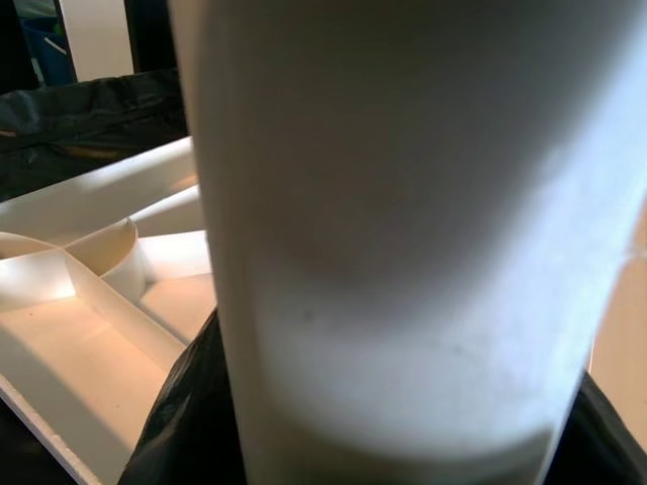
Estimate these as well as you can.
Say how far pixel x=173, y=397 is from pixel x=229, y=168. Report lengths in cm. The distance is about 3.6 centimetres.
Give the 3D distance separating pixel x=386, y=122 and pixel x=509, y=210. Report lengths in cm. The distance is about 1.7 centimetres.
Estimate the distance between the camera and pixel x=229, y=168. Report lengths in cm. Maybe 5.0 centimetres.
I want to know how far pixel x=413, y=409 is from the camera. Report lengths in cm. It's roughly 5.4 centimetres from the lens.
Pixel x=483, y=411 — depth, in cm? Its depth is about 5.4 centimetres.
Which is nearer in depth, pixel x=386, y=122 or pixel x=200, y=343? Pixel x=386, y=122, it seems.
